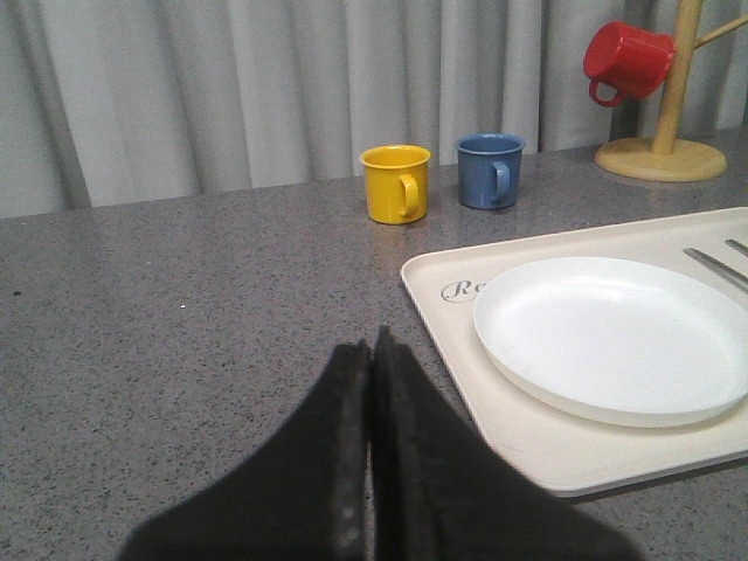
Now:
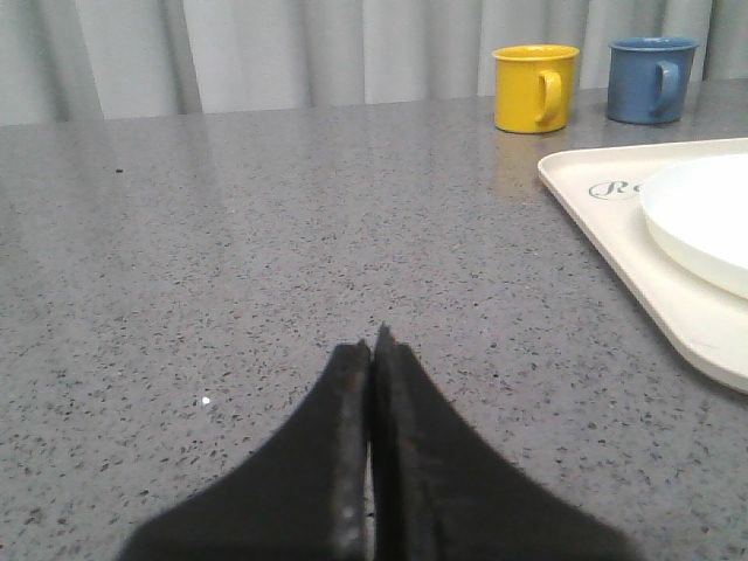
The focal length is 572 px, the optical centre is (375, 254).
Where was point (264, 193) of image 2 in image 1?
[165, 313]
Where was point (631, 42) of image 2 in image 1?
[473, 141]
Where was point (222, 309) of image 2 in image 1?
[141, 456]
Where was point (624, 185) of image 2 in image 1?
[468, 285]
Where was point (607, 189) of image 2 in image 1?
[455, 291]
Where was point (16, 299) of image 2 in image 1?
out of view
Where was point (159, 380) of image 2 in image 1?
[96, 539]
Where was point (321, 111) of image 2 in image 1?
[211, 201]
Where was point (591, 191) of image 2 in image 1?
[443, 293]
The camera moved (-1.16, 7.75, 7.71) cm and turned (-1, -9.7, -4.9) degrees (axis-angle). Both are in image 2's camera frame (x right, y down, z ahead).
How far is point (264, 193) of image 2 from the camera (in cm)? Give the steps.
Match in image 1: (165, 313)
Lens distortion: small
Without the rotation = (165, 313) rotated by (1, 9.7, 4.9) degrees = (266, 287)
Shift in y = 287 − 193 = 94 px
Pixels from centre = 287 − 254 = 33 px
Depth = (focal length × move down − pixels from centre × move ahead) ÷ shift = (572 × 7.75 − 33 × 7.71) ÷ 94 = (4433 − 254.43) ÷ 94 = 4178.57 ÷ 94 = 44.5 cm
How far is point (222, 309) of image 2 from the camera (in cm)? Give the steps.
Match in image 1: (141, 456)
Lens distortion: small
Without the rotation = (141, 456) rotated by (1, 9.7, 4.9) degrees = (234, 419)
Shift in y = 419 − 309 = 110 px
Pixels from centre = 419 − 254 = 165 px
Depth = (focal length × move down − pixels from centre × move ahead) ÷ shift = (572 × 7.75 − 165 × 7.71) ÷ 110 = (4433 − 1272.15) ÷ 110 = 3160.85 ÷ 110 = 28.7 cm
